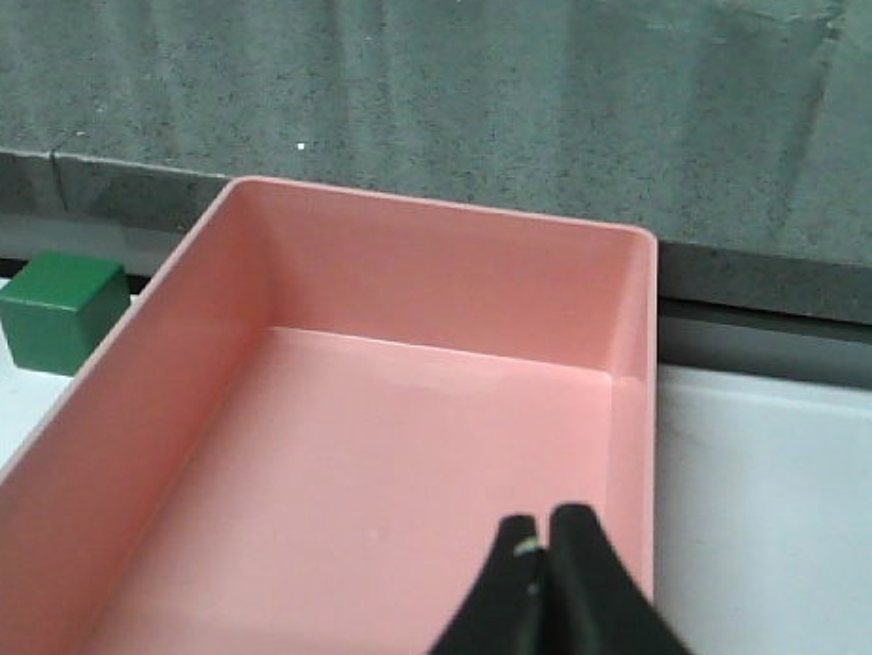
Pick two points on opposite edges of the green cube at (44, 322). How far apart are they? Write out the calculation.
Physical span: about 7.3 cm
Opposite edges: (11, 356), (106, 261)
Span in the image = sqrt((106 - 11)^2 + (356 - 261)^2) = 134 px
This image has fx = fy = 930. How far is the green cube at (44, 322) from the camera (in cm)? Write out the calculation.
Distance = focal length * physical span / span in the image = 930 * 7.3 / 134 = 50.7 cm
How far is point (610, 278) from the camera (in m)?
0.527
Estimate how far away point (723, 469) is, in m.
0.516
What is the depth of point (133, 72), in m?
0.623
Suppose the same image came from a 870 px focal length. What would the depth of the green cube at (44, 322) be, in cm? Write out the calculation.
Distance = focal length * physical span / span in the image = 870 * 7.3 / 134 = 47.4 cm
